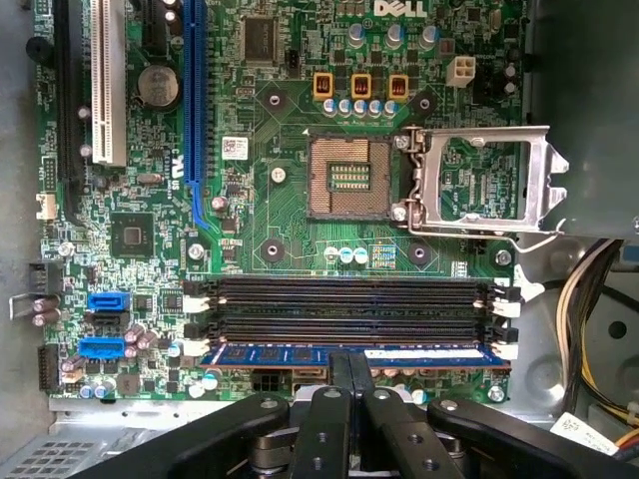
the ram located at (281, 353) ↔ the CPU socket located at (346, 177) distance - 4 inches
